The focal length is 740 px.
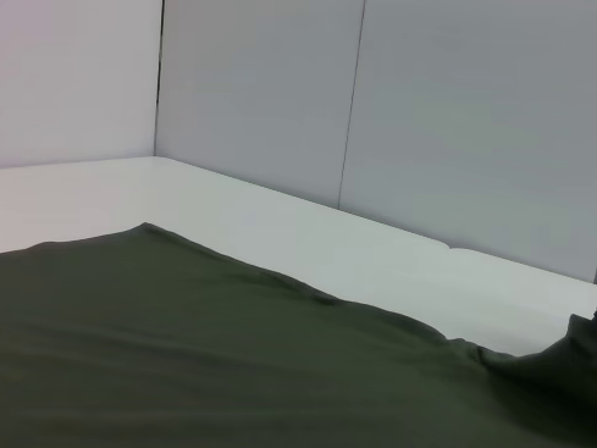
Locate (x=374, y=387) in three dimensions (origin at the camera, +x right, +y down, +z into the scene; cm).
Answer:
(5.6, 12.2, 55.5)

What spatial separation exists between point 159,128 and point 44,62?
0.781 ft

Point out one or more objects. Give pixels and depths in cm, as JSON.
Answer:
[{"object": "cloth", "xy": [579, 359], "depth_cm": 53.1}]

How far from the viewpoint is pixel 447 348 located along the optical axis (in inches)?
24.74

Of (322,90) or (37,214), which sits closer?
(37,214)

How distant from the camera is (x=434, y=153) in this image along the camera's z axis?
97.3 centimetres

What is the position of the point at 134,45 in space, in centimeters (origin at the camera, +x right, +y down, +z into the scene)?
(-25.4, -27.8, 117.0)

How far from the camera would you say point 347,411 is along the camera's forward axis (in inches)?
20.32

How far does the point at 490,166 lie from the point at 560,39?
172 mm

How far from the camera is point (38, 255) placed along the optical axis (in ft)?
2.41

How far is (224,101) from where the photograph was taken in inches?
45.82

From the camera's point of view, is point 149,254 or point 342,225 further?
point 342,225

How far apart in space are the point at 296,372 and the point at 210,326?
9.9 centimetres

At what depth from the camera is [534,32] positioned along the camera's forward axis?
870mm

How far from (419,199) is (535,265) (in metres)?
0.17

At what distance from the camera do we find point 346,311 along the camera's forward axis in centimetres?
69.1

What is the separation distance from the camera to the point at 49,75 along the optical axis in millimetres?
1068

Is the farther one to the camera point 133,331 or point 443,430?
point 133,331
